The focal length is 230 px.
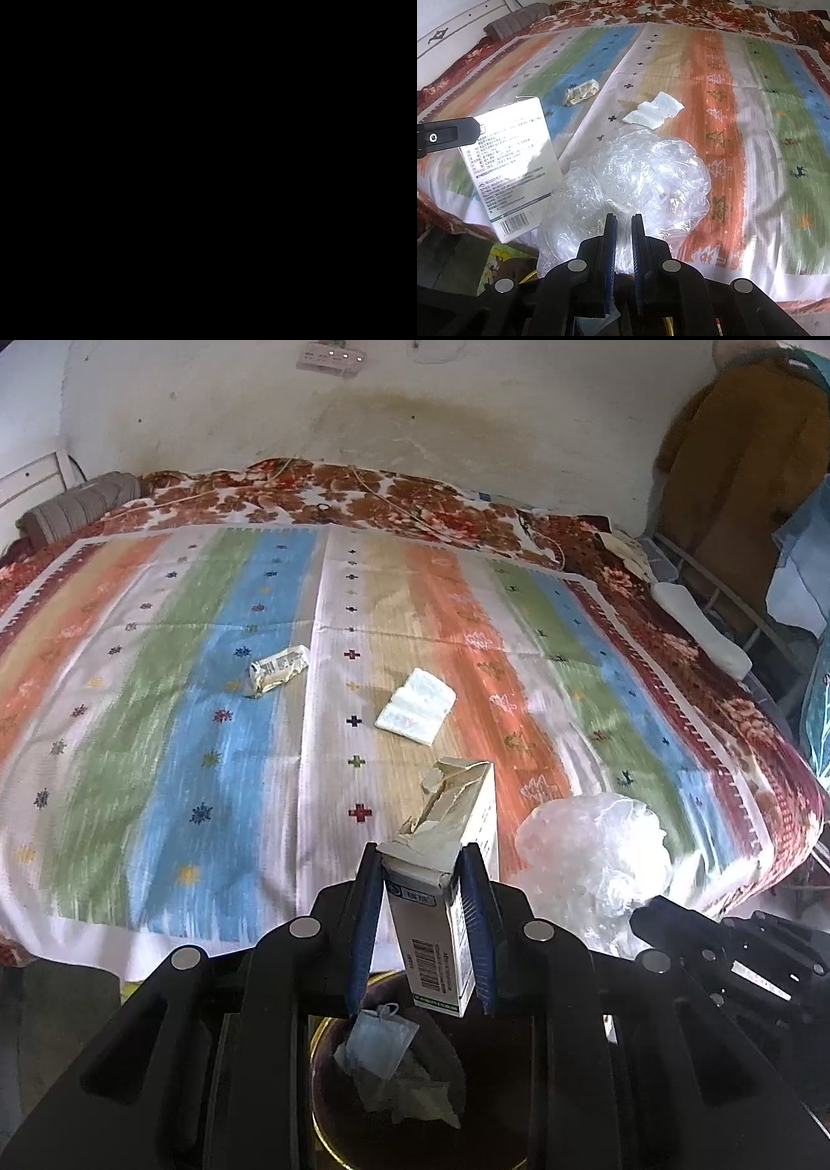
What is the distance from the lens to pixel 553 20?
1027 mm

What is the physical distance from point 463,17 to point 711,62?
4.498ft

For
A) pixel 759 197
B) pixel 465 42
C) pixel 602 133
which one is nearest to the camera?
pixel 759 197

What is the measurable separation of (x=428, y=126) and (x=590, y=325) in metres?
0.442

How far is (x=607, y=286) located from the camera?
7.3 centimetres

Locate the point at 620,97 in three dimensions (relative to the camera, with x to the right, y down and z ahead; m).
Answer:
(-0.006, -0.146, 0.473)

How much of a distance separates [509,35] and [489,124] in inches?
48.19

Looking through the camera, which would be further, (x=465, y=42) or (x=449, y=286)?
(x=465, y=42)

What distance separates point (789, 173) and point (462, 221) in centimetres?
58.6

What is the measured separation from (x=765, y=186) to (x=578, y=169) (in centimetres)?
28.6

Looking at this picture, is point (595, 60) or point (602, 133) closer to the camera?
point (602, 133)

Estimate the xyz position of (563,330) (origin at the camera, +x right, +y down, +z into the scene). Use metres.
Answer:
(-0.016, 0.043, 0.050)

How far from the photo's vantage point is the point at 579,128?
0.423 meters

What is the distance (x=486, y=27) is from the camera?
3.420 ft

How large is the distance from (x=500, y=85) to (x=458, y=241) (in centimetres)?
78.1

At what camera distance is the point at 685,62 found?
0.557 meters

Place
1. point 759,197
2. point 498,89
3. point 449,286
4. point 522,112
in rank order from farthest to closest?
point 449,286
point 498,89
point 759,197
point 522,112

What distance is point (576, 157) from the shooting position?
1.213ft

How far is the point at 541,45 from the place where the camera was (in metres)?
0.807

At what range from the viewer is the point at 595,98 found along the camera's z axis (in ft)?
1.577

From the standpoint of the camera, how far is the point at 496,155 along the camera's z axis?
0.151 meters

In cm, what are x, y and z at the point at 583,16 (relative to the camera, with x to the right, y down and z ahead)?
(-19.8, -75.0, 97.7)
